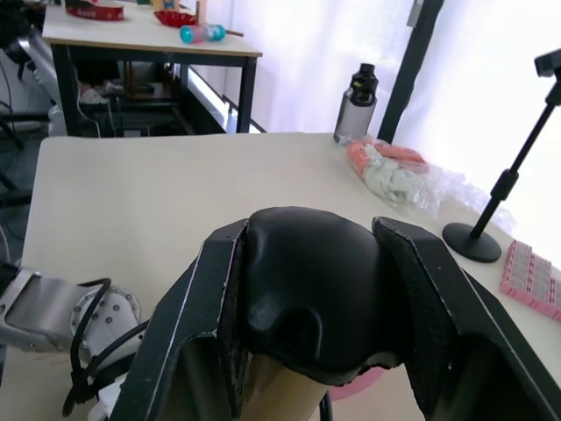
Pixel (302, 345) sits 65 mm from the camera.
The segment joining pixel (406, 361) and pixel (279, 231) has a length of 40 mm.
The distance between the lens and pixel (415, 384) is 70 mm.
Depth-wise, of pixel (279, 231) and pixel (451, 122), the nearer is pixel (279, 231).
